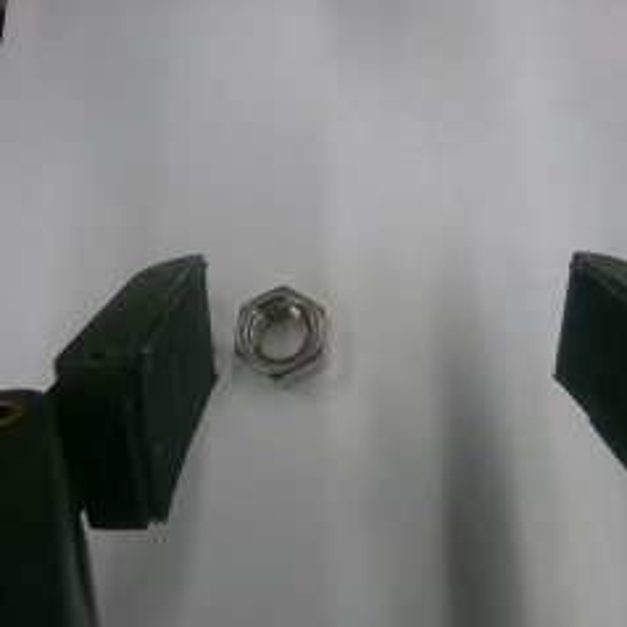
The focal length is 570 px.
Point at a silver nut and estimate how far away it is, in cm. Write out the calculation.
Position in the image: (280, 304)
Edge pixels: (280, 288), (280, 383)
Span in the image = 383 − 288 = 95 px
Actual span ≈ 2.2 cm
Depth = focal length × actual span / span in the image = 570 × 2.2 / 95 = 13.2 cm
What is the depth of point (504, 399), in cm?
13.8
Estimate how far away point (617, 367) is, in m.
0.09
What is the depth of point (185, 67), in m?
0.17
